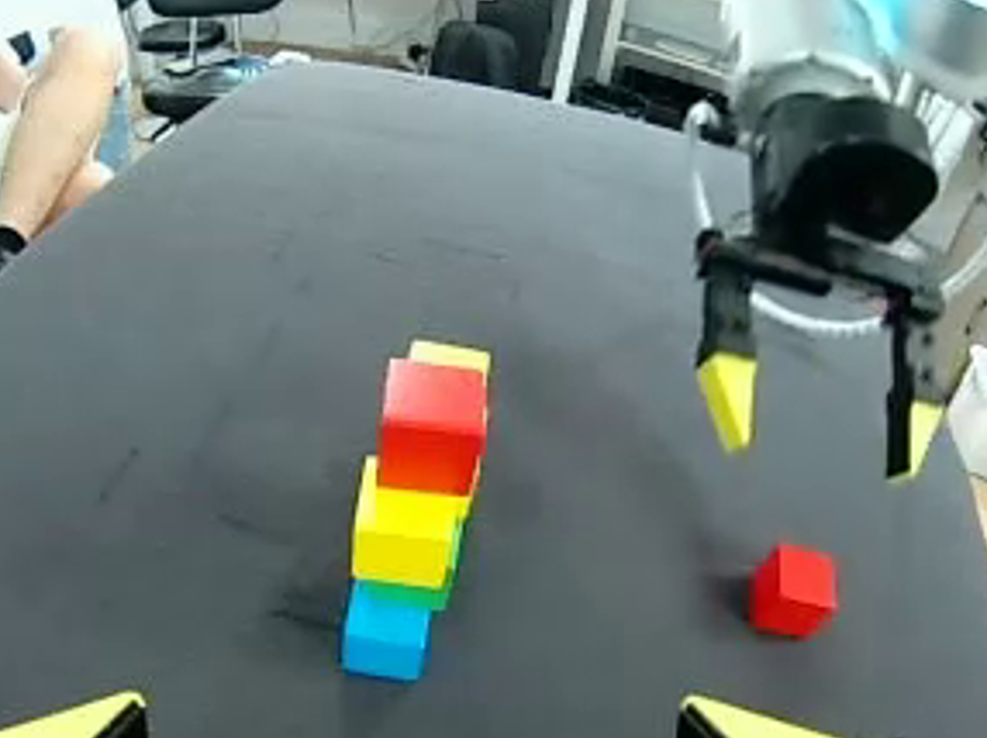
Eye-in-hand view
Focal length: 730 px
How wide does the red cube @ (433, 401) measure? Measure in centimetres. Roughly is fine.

roughly 3cm

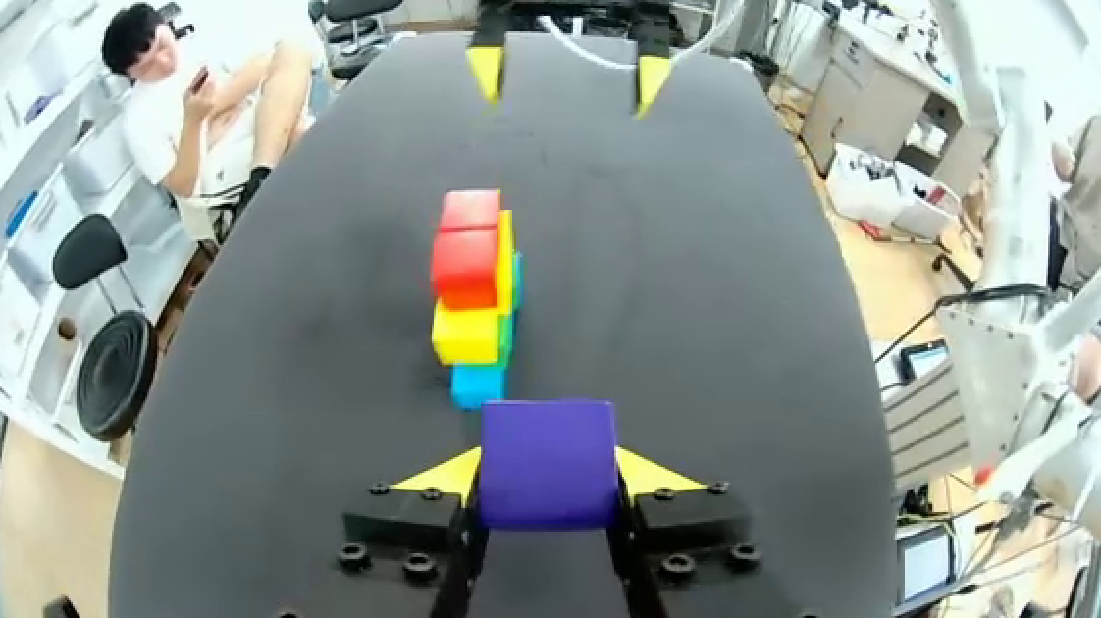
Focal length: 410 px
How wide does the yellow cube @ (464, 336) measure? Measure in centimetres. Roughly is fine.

roughly 3cm

